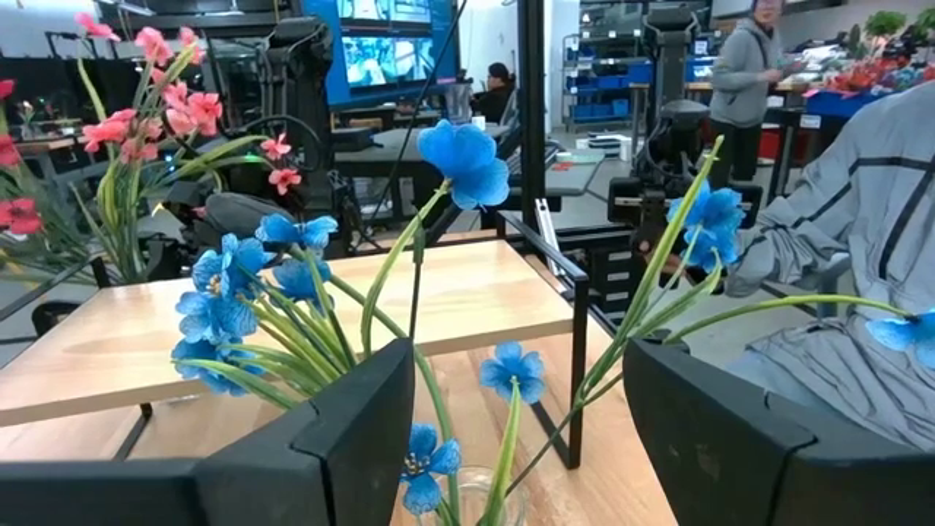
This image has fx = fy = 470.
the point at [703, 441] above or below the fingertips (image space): below
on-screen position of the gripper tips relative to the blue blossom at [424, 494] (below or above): above
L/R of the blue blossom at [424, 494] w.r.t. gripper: left
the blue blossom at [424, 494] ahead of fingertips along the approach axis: 4.4 cm
